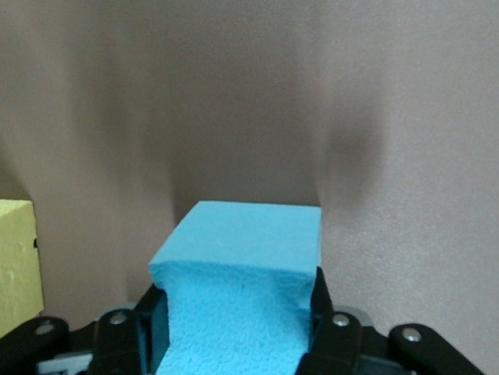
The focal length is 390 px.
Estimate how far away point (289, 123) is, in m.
0.174
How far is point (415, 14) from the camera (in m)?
0.159
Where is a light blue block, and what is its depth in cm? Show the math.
Position in the image: (236, 267)
Opposite edges: (167, 294), (310, 294)
Span in the image = 310 - 167 = 143 px
Actual span ≈ 4.7 cm
Depth = focal length × actual span / span in the image = 390 × 4.7 / 143 = 12.8 cm
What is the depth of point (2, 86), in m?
0.189
